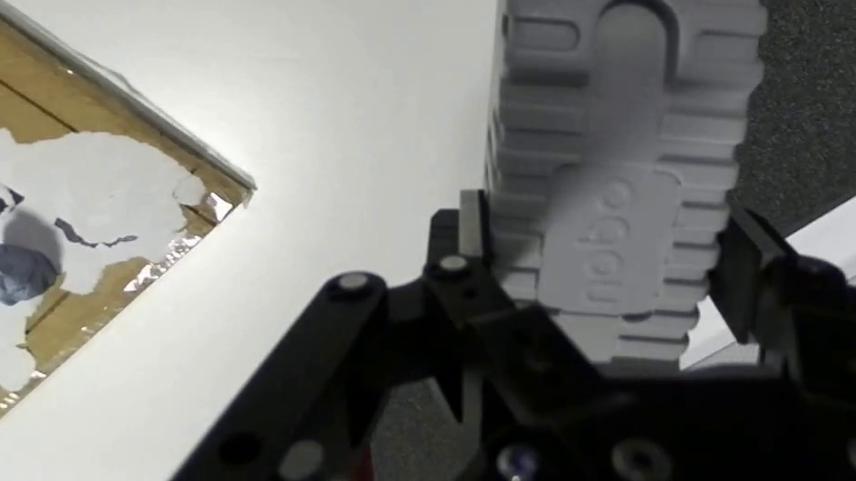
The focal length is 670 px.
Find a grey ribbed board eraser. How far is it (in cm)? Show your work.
Location: (628, 68)
Edge pixels: (490, 130), (734, 149)
Apparent span = sqrt((734 - 490)**2 + (149 - 130)**2) = 245 px
Physical span ~ 5.3 cm
Distance from the camera = focal length * physical span / apparent span = 670 * 5.3 / 245 = 14.5 cm
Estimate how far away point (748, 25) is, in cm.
13.5
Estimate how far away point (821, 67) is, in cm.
105.5
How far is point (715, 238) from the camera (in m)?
0.154
